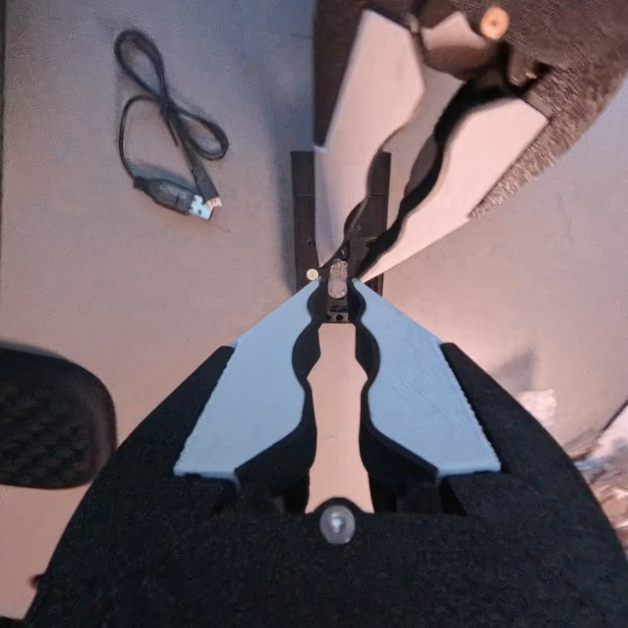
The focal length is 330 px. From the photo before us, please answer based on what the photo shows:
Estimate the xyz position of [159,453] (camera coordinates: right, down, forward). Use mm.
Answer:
(-31, 28, 69)

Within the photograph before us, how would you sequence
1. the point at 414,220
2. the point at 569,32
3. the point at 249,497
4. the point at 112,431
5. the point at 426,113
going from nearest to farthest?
1. the point at 249,497
2. the point at 569,32
3. the point at 414,220
4. the point at 426,113
5. the point at 112,431

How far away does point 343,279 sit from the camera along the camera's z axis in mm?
157

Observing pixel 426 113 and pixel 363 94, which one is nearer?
pixel 363 94

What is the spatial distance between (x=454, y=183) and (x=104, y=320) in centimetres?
25.4

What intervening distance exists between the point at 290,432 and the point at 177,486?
2.3 cm

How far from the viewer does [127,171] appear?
0.211 metres

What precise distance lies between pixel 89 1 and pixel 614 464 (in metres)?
0.493

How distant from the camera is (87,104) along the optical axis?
205 millimetres

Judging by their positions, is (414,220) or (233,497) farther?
(414,220)

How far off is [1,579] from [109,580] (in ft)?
1.647

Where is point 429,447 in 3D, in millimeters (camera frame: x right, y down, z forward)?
(24, 28, 66)

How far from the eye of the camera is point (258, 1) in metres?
0.179

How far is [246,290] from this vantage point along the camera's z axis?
24.1 centimetres

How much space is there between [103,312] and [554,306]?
0.333 metres

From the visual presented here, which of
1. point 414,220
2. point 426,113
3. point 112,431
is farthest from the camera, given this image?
point 112,431

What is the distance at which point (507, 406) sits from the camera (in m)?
0.073

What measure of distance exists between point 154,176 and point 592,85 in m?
0.224

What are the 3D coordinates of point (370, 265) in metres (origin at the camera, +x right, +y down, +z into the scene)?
(0.029, -0.024, 0.158)

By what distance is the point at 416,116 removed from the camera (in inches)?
7.55

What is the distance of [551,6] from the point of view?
80mm

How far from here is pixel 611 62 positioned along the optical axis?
8.8 cm
